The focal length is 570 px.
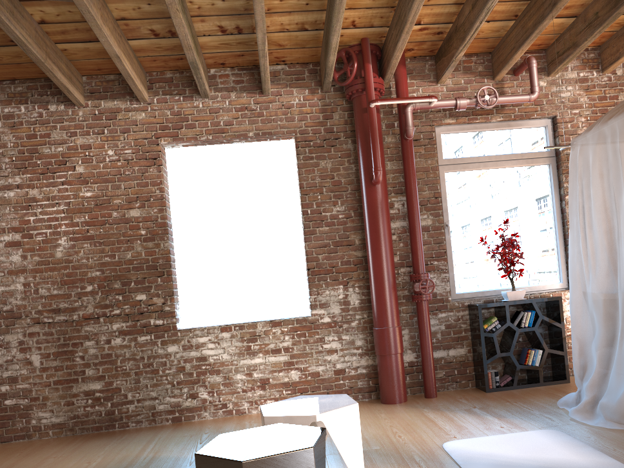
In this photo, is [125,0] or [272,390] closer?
[125,0]

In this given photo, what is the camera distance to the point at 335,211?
5.65 metres

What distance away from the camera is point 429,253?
5652 mm

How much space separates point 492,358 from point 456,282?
0.86 metres

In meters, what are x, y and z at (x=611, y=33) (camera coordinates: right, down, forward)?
(2.97, -1.99, 5.67)

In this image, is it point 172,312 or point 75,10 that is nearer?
point 75,10

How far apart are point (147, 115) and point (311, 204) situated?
5.85ft

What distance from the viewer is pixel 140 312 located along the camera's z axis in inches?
215

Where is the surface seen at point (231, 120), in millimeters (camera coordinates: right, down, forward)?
(-780, -1094, 5691)

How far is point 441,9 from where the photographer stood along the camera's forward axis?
4971mm

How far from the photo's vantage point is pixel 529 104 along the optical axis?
19.2 ft

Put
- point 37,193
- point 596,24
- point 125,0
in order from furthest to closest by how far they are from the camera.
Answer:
point 37,193, point 596,24, point 125,0

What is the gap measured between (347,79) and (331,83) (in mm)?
232

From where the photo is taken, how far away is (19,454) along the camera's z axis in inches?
188

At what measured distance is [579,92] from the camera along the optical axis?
5.89 meters

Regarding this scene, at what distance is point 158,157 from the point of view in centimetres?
562

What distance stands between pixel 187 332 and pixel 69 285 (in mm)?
1177

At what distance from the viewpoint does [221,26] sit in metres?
4.96

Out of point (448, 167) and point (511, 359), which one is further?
point (448, 167)

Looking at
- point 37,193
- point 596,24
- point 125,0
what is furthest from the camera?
point 37,193

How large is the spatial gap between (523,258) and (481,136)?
1.39 metres

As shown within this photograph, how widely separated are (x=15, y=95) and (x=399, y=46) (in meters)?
3.60

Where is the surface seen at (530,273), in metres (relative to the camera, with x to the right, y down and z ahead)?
(2.27, 0.40, 5.78)
